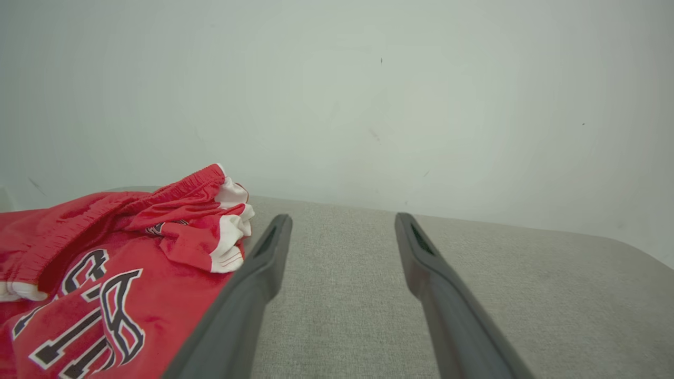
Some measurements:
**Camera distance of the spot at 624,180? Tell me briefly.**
About 24.9 inches.

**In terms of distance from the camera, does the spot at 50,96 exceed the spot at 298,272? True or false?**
True.

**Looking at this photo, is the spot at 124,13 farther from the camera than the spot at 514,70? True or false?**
False.

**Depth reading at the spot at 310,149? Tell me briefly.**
Somewhere near 20.8 inches.

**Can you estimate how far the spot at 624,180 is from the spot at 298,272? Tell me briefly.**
~34.5 inches

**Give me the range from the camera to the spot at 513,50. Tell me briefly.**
It's 19.7 inches away.

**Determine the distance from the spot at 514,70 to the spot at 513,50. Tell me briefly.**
It comes to 1.6 inches.

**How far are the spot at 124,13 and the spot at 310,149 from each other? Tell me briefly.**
It's about 14.9 inches.

